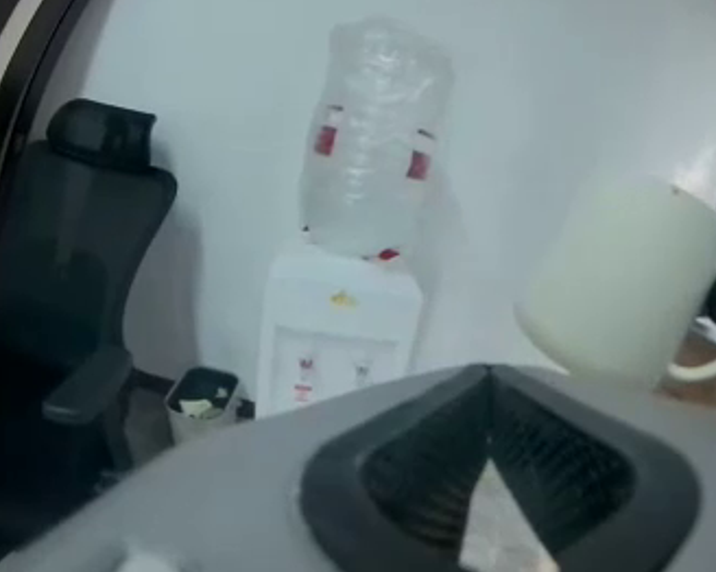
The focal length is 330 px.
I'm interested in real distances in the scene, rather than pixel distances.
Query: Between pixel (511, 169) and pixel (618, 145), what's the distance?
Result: 0.494 meters.
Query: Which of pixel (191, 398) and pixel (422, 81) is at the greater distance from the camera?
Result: Pixel (191, 398).
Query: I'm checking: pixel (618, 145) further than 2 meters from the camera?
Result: No.
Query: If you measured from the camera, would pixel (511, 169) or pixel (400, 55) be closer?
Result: Pixel (400, 55).
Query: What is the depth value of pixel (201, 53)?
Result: 0.838 meters.
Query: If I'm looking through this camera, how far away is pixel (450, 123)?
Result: 0.898 meters.
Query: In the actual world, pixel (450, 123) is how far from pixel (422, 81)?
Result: 0.442 meters.
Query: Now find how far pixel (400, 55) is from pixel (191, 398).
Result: 1.141 meters.
